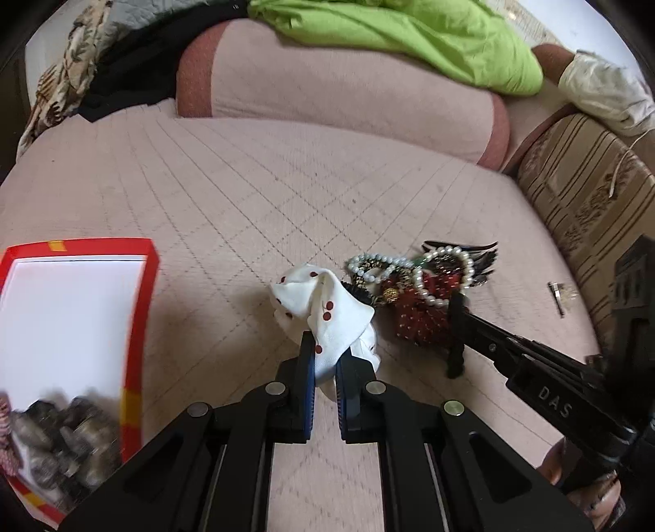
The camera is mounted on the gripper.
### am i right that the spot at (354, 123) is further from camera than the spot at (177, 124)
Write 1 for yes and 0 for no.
1

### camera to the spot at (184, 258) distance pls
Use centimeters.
20.5

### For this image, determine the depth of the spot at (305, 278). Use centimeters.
12.3

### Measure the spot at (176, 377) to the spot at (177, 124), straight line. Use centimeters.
43.0

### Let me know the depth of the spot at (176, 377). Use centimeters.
15.1

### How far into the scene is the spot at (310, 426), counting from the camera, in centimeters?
7.0

